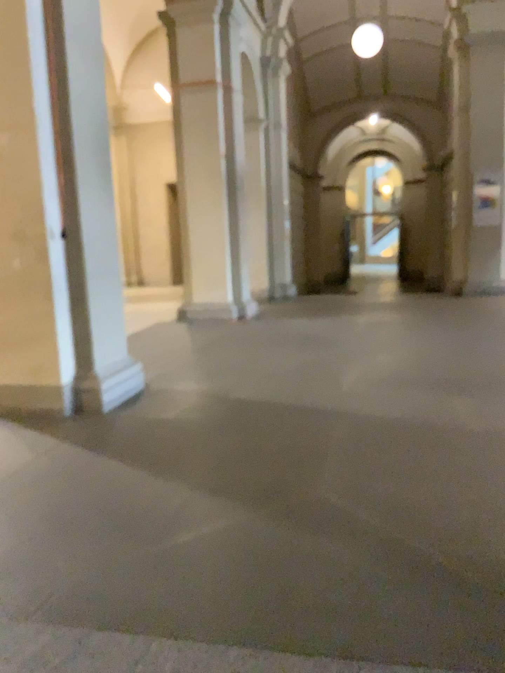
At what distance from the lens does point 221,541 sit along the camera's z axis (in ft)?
7.19

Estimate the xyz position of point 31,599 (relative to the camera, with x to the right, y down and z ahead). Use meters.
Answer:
(-0.73, 0.89, 1.89)

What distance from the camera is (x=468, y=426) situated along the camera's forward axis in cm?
336

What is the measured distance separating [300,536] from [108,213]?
2817 millimetres

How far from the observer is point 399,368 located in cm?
475

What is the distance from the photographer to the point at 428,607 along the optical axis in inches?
69.3

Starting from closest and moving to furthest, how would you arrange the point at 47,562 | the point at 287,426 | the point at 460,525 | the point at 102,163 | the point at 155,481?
the point at 47,562 < the point at 460,525 < the point at 155,481 < the point at 287,426 < the point at 102,163

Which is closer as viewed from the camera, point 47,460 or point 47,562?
point 47,562

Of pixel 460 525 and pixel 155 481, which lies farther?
pixel 155 481

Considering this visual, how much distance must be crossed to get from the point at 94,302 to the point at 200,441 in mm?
1392

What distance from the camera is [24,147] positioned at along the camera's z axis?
3.72 m

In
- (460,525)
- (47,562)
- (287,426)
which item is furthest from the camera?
(287,426)

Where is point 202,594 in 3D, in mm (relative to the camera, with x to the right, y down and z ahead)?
(-160, 870, 1874)

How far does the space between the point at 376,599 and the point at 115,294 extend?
9.80ft

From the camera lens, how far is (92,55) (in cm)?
391

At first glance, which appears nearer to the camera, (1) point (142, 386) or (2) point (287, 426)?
(2) point (287, 426)

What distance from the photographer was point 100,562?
208cm

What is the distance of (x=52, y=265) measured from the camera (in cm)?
379

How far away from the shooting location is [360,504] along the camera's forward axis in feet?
8.01

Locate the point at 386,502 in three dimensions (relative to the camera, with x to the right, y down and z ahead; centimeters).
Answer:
(58, 74, 245)

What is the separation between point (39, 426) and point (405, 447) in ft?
7.51

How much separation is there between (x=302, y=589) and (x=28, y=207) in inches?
118

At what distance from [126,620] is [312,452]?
149 centimetres
